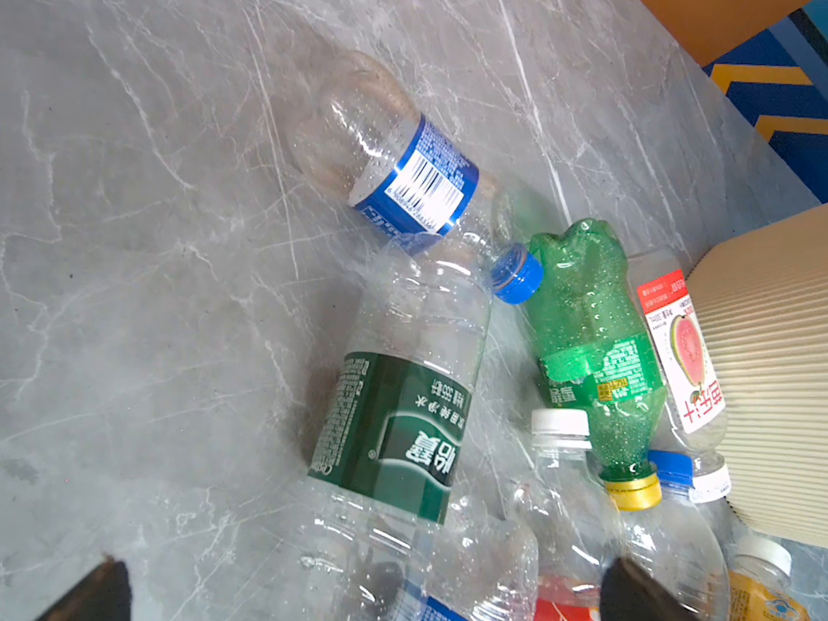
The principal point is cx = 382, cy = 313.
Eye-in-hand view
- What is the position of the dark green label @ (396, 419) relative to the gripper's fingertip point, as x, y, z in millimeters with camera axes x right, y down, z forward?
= (12, -8, 108)
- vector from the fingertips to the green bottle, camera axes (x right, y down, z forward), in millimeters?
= (131, -17, 181)
